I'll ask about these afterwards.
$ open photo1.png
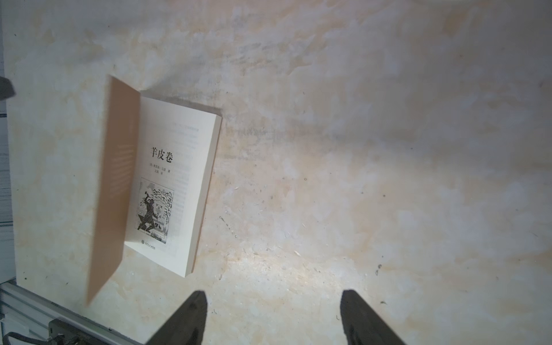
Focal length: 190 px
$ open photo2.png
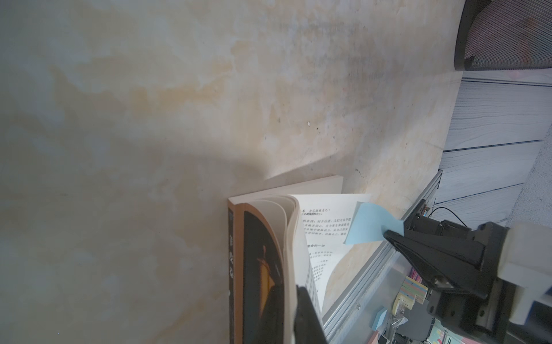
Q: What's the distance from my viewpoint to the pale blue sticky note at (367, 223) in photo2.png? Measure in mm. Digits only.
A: 208
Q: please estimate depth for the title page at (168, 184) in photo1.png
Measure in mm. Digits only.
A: 276
